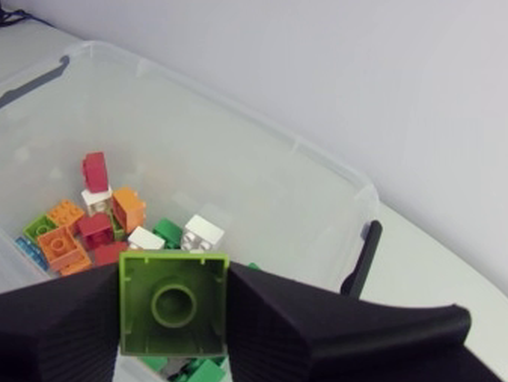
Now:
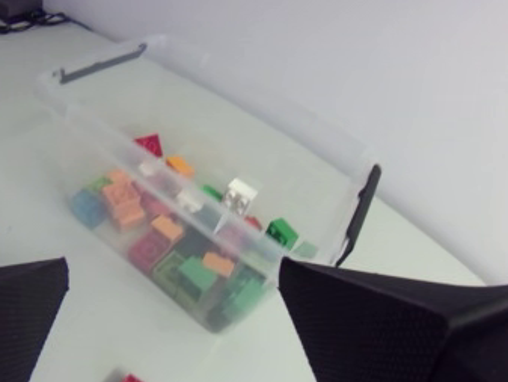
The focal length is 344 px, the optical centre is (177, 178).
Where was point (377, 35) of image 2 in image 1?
[374, 10]
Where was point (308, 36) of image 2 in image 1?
[288, 16]
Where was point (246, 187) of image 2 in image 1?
[209, 227]
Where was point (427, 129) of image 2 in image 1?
[439, 123]
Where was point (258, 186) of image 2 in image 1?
[225, 222]
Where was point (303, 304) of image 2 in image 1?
on the gripper
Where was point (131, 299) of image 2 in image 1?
hidden
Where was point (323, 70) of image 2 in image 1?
[309, 55]
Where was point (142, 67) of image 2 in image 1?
[70, 83]
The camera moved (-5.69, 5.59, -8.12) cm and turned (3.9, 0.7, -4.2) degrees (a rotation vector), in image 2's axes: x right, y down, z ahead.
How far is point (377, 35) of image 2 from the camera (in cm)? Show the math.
Same point in image 1: (374, 10)
Lens distortion: too large to triangulate
Estimated depth ≈ 42.0 cm
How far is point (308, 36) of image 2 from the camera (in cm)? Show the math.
Same point in image 1: (288, 16)
Lens distortion: too large to triangulate
Estimated depth ≈ 49.8 cm
